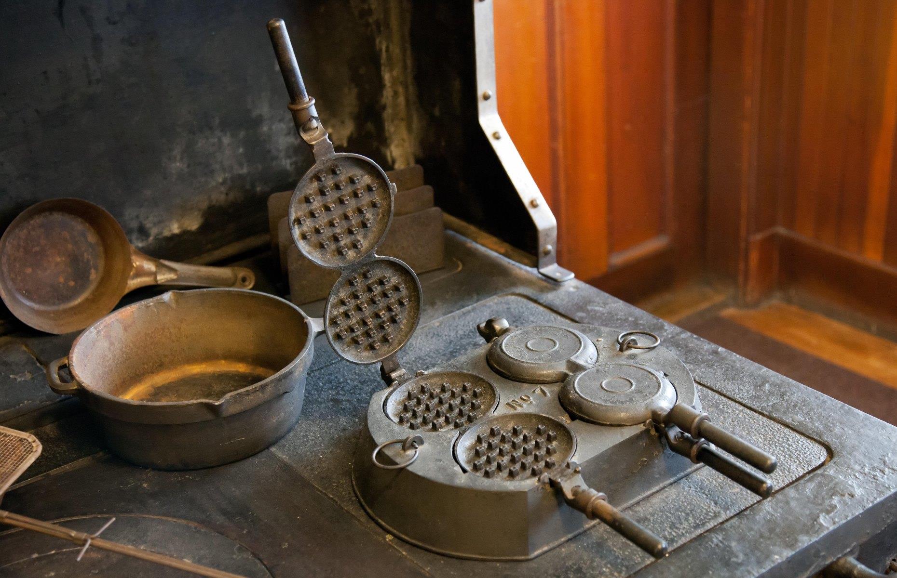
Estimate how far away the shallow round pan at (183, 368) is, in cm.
130.4
